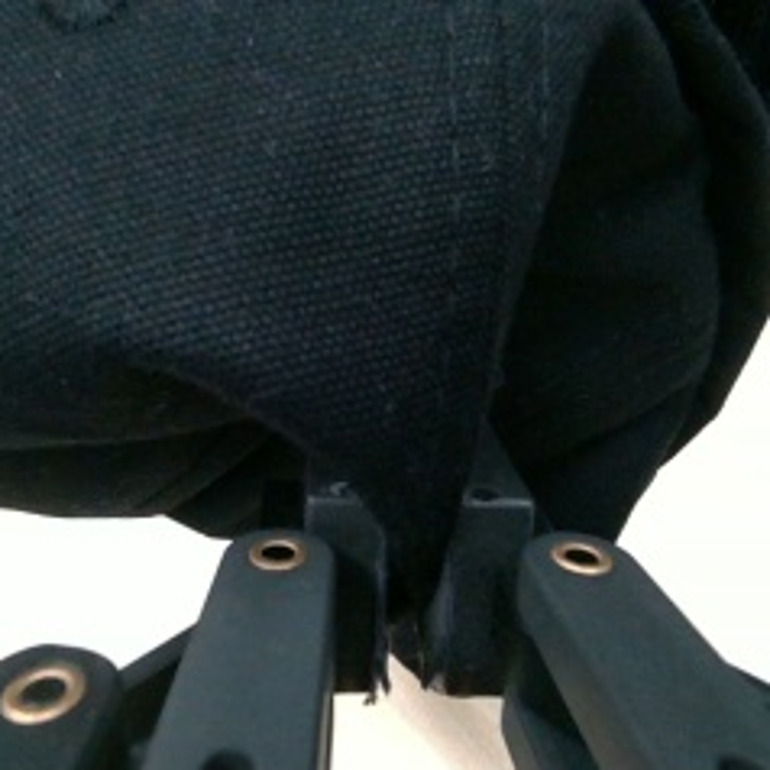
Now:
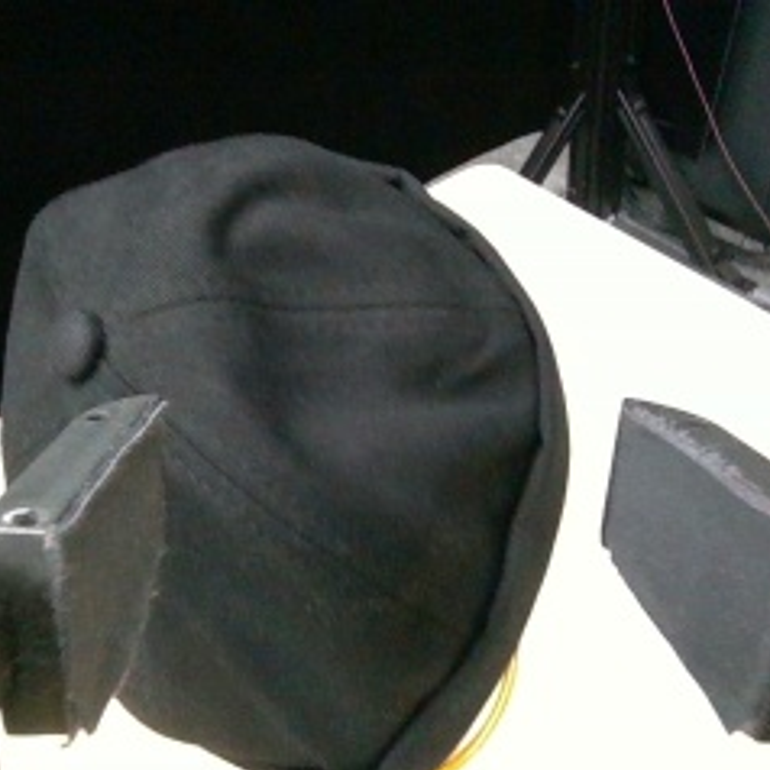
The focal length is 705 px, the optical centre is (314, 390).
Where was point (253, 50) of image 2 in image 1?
out of view
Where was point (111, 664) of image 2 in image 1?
on the gripper
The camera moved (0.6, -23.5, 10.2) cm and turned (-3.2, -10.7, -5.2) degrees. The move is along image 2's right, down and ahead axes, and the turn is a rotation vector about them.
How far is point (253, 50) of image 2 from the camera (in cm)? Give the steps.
In image 1: out of view, so can't triangulate
Estimated depth ≈ 103.7 cm
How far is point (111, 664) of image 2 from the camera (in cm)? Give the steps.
In image 1: it moves with the camera, so can't triangulate
Estimated depth ≈ 8.0 cm
